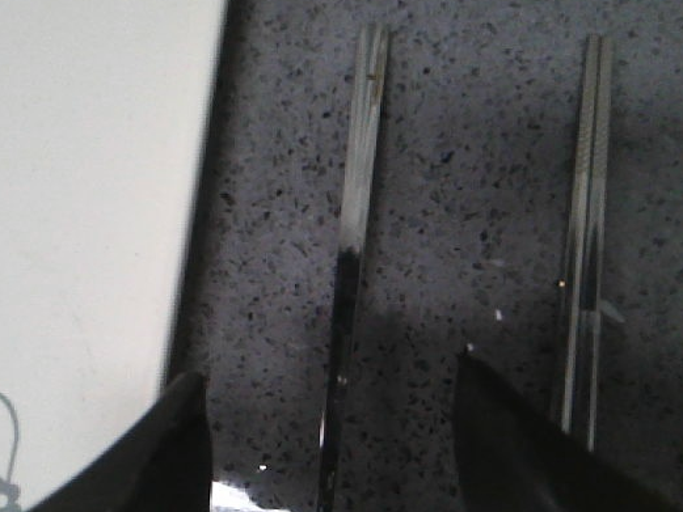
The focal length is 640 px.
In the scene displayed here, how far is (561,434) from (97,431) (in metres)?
0.13

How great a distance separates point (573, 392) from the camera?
0.17m

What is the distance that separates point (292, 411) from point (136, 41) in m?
0.11

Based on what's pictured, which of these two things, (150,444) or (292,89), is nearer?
(150,444)

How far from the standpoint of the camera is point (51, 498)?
0.250 ft

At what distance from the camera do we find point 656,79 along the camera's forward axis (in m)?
0.18

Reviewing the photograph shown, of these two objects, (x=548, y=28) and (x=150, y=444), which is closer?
(x=150, y=444)

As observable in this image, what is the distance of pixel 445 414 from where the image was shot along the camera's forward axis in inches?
6.62

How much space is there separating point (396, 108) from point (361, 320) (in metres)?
0.06

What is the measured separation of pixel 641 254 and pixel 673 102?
4.2 centimetres

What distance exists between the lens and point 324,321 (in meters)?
0.17

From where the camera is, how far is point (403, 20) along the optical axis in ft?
0.60

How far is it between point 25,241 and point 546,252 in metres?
0.14

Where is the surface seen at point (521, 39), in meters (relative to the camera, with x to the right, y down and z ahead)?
(0.050, -0.060, 0.180)

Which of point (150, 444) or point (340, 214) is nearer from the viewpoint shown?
point (150, 444)

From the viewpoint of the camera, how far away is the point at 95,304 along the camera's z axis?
0.572ft

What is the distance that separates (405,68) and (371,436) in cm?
10.0

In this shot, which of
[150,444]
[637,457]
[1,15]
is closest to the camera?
[150,444]

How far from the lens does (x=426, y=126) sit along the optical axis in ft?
0.58

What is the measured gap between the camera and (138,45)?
0.599 ft

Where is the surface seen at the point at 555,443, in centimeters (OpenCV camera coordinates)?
(2.8, 2.4, 8.6)

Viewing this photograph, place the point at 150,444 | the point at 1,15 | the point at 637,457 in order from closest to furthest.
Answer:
the point at 150,444, the point at 637,457, the point at 1,15

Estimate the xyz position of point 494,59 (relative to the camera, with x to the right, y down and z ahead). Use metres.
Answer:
(0.042, -0.054, 0.180)
